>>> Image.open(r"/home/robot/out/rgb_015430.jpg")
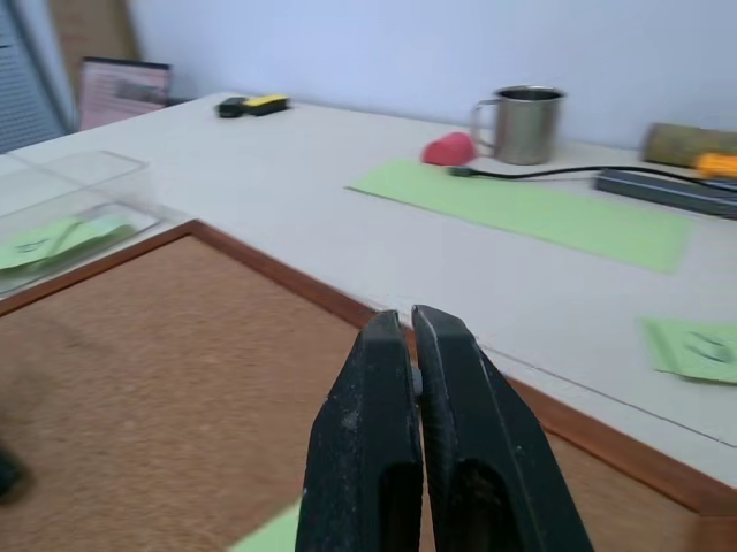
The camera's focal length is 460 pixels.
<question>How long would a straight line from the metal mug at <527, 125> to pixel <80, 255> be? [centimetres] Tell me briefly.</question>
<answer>It comes to 45.4 cm.</answer>
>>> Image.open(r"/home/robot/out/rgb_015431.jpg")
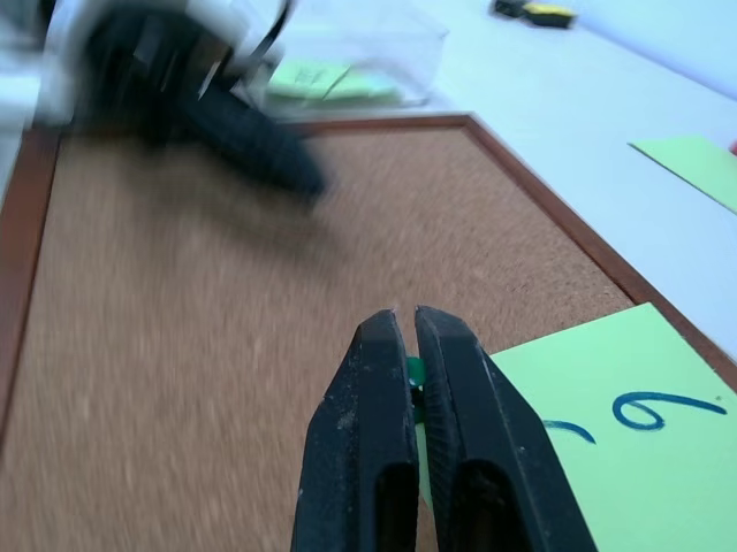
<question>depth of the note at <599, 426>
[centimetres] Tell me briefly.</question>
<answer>It's 16.9 cm away.</answer>
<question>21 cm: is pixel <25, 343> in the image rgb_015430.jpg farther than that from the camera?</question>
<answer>Yes</answer>
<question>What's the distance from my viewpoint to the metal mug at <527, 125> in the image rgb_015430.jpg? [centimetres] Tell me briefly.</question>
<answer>The depth is 49.2 cm.</answer>
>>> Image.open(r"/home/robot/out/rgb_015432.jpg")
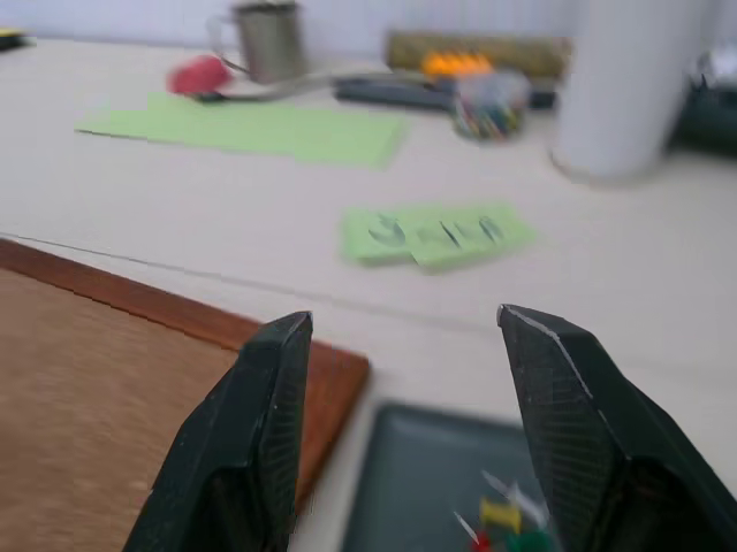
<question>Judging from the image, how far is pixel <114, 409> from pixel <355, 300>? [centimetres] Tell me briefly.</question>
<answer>About 12.3 cm apart.</answer>
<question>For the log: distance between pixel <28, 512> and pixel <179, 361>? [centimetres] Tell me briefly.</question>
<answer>About 7.3 cm, straight-line.</answer>
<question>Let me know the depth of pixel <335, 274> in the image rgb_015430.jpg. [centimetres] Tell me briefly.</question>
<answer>Roughly 33.1 cm from the viewpoint.</answer>
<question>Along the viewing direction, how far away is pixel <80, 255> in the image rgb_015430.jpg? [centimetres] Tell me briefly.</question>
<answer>Maybe 36.8 cm.</answer>
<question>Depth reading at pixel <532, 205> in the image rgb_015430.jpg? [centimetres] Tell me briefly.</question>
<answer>Its depth is about 42.2 cm.</answer>
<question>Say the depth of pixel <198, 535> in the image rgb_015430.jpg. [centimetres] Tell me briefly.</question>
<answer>It's 17.0 cm away.</answer>
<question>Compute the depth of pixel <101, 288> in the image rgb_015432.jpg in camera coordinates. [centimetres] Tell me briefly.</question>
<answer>Roughly 24.1 cm from the viewpoint.</answer>
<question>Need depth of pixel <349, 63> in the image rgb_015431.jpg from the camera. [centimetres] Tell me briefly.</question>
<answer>It's roughly 34.7 cm from the lens.</answer>
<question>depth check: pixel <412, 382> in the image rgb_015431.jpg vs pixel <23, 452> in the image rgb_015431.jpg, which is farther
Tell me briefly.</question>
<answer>pixel <23, 452> in the image rgb_015431.jpg</answer>
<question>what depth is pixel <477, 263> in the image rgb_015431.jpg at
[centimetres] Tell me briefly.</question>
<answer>Depth: 22.5 cm.</answer>
